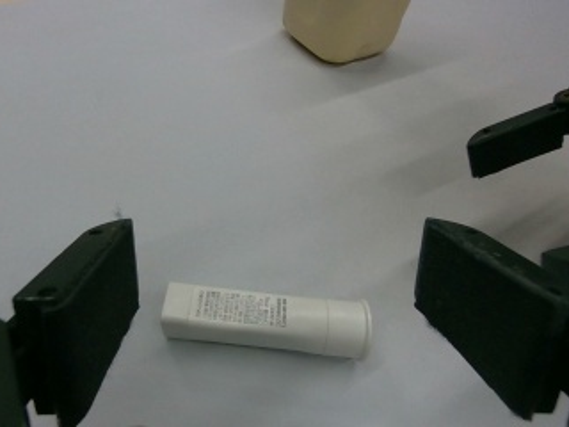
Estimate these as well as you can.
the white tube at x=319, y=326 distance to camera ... 161 millimetres
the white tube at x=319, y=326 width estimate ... 22 millimetres
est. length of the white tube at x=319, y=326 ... 88 millimetres
